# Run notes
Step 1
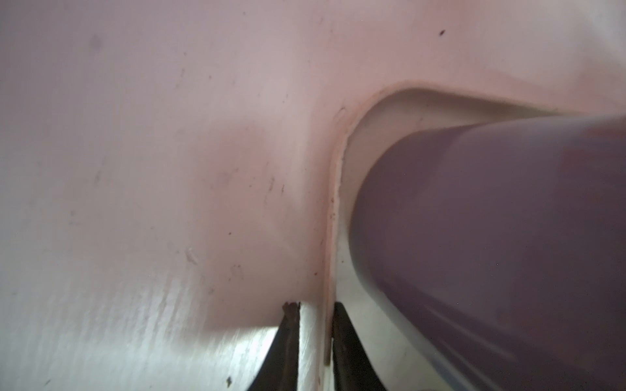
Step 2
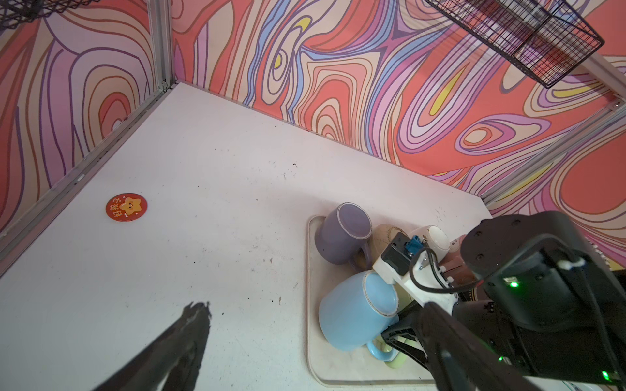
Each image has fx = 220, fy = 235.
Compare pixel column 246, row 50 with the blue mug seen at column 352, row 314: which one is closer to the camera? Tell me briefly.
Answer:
The blue mug seen at column 352, row 314 sits closer.
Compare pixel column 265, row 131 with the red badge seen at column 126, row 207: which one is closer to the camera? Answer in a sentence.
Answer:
The closer one is the red badge seen at column 126, row 207.
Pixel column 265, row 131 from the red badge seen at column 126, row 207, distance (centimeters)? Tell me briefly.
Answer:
Around 34.6 centimeters.
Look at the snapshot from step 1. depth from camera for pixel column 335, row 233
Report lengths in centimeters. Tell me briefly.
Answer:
Roughly 9.1 centimeters from the viewpoint.
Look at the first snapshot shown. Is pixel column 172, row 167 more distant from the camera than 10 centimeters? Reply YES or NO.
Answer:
NO.
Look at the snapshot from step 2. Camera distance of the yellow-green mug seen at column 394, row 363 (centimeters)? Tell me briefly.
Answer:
It's roughly 34.5 centimeters from the lens.
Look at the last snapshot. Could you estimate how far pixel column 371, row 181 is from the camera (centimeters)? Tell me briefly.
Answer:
About 64.9 centimeters.
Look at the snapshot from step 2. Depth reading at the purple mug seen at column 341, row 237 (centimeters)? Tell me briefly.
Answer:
Maybe 38.0 centimeters.
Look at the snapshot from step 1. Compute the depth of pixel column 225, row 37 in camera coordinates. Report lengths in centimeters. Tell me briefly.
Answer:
It's roughly 7.2 centimeters from the lens.
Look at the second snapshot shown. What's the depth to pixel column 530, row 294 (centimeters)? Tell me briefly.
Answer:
Estimated at 15.3 centimeters.
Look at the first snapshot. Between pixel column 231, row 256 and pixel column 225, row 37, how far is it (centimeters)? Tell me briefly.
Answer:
Straight line: 7.2 centimeters.
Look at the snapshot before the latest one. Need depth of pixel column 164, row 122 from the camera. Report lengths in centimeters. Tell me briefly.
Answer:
It's about 7.1 centimeters away.
